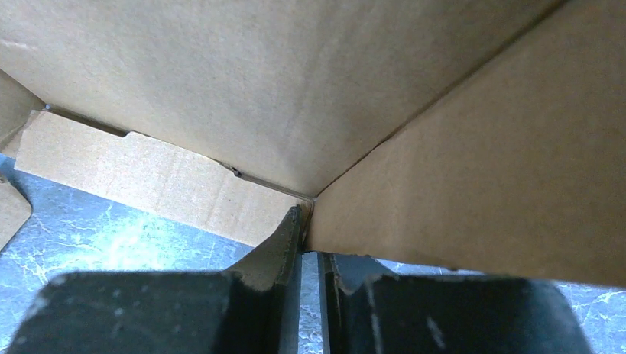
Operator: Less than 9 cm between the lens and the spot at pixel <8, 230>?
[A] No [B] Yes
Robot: A
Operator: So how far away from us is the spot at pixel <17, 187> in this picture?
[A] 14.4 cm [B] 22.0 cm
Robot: A
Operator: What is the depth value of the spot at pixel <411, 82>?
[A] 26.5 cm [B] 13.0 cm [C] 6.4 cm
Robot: C
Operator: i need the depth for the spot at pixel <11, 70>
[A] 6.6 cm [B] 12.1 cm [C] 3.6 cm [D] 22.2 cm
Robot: B
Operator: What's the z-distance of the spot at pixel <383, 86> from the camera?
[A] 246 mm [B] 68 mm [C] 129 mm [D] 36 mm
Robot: B
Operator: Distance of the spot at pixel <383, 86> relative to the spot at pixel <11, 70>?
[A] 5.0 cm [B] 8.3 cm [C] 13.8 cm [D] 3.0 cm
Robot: C
